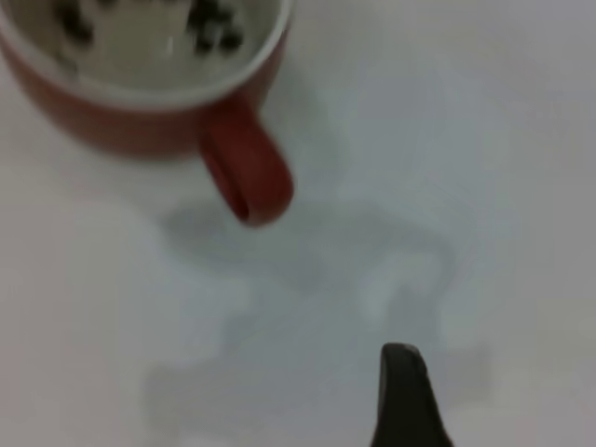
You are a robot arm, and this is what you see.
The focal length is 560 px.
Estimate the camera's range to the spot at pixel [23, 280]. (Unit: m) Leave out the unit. 0.227
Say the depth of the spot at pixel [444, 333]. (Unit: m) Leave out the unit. 0.270
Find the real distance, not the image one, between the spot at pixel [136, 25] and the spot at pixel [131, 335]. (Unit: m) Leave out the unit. 0.130
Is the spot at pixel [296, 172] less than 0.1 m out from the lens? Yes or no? no
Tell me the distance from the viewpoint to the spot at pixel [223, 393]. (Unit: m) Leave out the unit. 0.244
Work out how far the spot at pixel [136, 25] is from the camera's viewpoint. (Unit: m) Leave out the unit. 0.240
